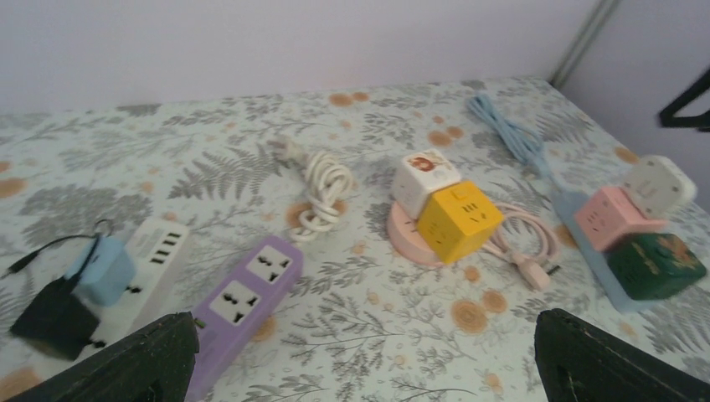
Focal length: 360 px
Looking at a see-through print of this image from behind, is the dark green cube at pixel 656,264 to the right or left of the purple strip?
left
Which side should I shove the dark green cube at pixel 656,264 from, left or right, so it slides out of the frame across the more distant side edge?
right
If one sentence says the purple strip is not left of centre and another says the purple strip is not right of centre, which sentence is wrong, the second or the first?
the first
